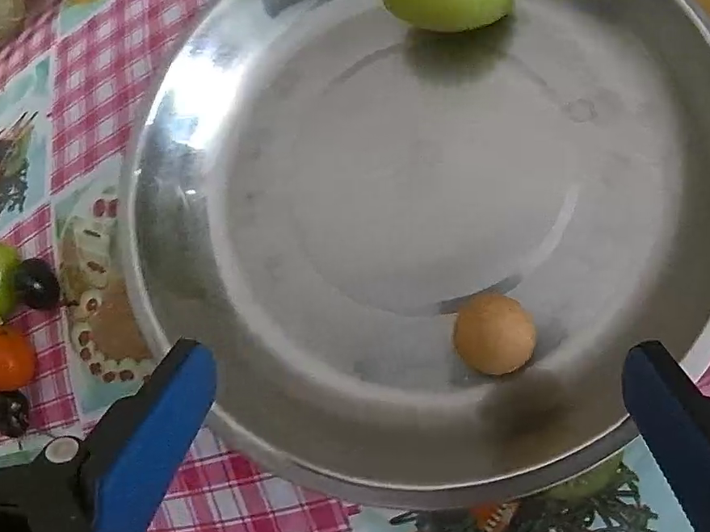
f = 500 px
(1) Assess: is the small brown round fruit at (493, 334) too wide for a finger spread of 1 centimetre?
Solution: yes
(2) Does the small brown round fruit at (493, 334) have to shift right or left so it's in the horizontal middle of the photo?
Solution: left
